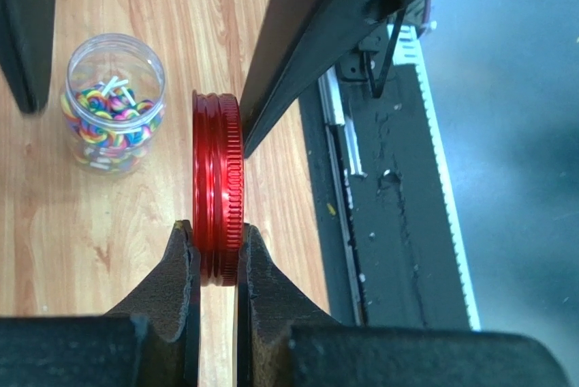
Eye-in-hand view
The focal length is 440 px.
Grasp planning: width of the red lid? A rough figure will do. about 13 millimetres
